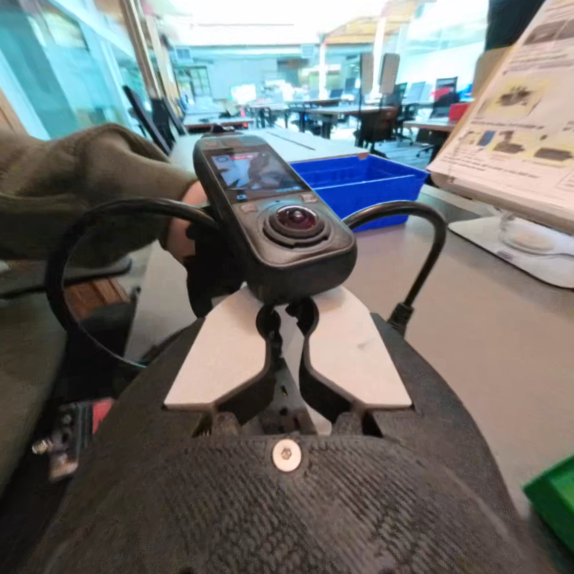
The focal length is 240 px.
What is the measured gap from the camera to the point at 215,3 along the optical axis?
4.48 meters

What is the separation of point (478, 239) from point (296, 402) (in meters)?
0.46

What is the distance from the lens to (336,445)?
0.05 meters

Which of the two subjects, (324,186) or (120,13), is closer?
(324,186)

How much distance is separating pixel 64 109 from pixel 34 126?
2.245 ft

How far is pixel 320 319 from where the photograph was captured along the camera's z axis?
0.09 metres

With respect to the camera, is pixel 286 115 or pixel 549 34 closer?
pixel 549 34

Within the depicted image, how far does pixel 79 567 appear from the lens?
37 mm

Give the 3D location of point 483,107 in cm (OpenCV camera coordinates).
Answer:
(32.3, -29.5, 39.5)

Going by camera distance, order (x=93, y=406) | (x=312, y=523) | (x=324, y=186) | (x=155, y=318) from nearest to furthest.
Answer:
(x=312, y=523) → (x=93, y=406) → (x=155, y=318) → (x=324, y=186)

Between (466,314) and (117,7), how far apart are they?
751.4cm

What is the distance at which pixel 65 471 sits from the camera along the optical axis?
0.21 meters

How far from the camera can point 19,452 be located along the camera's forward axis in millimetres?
208

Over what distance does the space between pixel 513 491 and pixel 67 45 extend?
6.97 metres

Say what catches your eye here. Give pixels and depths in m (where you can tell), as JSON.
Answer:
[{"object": "blue plastic bin", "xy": [360, 183]}, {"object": "clear stand", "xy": [519, 234]}, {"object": "olive sleeve", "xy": [93, 186], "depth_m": 0.177}, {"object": "pale grey tabletop", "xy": [465, 326], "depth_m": 0.292}]

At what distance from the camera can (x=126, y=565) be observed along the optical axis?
0.04 metres

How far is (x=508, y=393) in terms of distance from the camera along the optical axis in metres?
0.23

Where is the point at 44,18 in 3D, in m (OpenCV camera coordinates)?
(-3.779, -4.174, 3.747)
